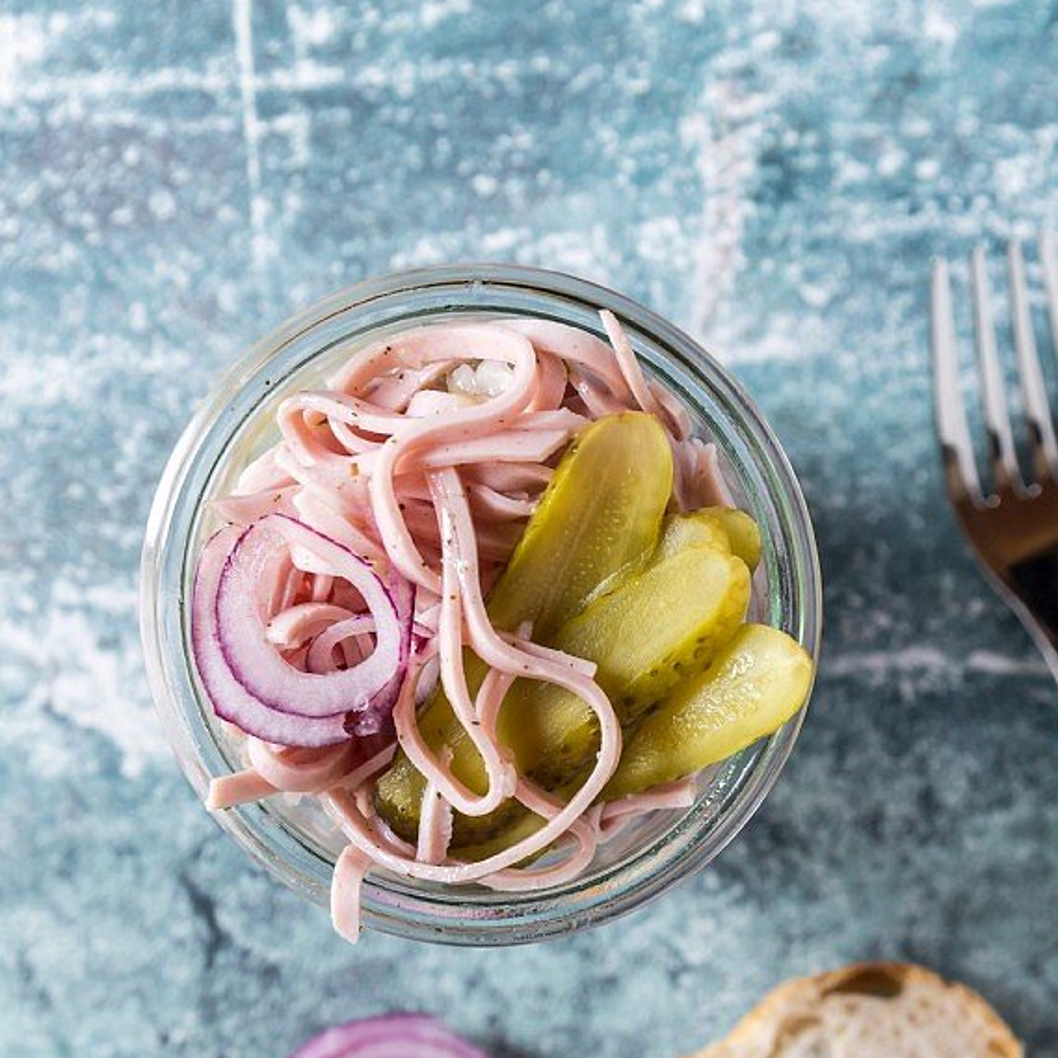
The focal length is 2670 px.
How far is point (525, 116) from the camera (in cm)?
44.0
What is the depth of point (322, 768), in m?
0.356
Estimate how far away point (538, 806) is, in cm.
35.5
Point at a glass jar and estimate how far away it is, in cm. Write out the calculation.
Position in the image: (251, 432)
Edge pixels: (302, 315), (638, 904)
Apparent size = √((638 − 302)² + (904 − 315)²) = 678 px
Actual size ≈ 9.9 cm
Distance from the camera = focal length × actual size ÷ apparent size = 2670 × 9.9 ÷ 678 = 39.0 cm
